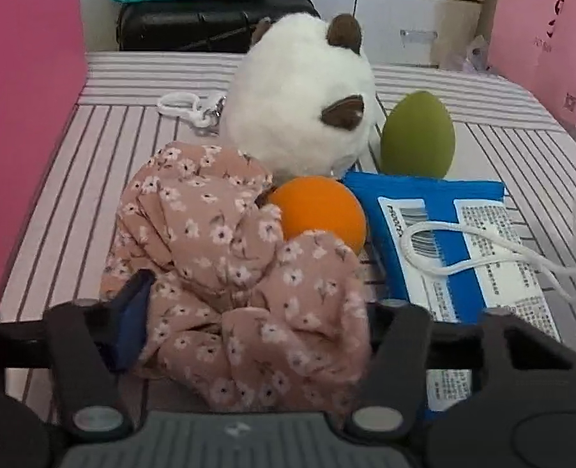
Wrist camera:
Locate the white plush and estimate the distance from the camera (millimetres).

column 303, row 109, 184 mm

